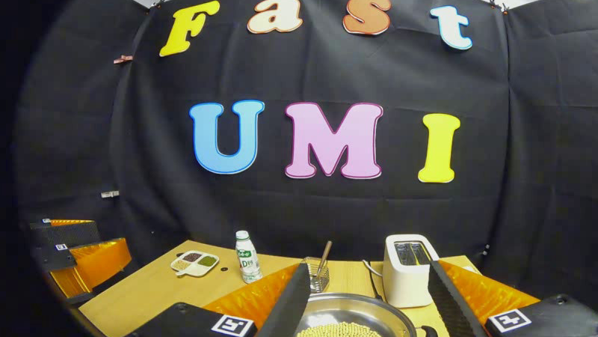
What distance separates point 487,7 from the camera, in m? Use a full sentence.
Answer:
In this image, the depth of point 487,7 is roughly 0.72 m.
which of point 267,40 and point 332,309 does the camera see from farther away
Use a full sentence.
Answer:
Measured from the camera, the farther of point 267,40 and point 332,309 is point 267,40.
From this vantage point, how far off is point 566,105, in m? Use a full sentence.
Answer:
Point 566,105 is at a depth of 0.47 m.
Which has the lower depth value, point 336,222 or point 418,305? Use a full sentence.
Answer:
Measured from the camera, the closer of point 336,222 and point 418,305 is point 418,305.
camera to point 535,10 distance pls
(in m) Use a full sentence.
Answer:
Seen from the camera, point 535,10 lies at a depth of 0.49 m.
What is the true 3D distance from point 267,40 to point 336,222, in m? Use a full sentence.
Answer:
As the crow flies, point 267,40 to point 336,222 is 0.95 m.
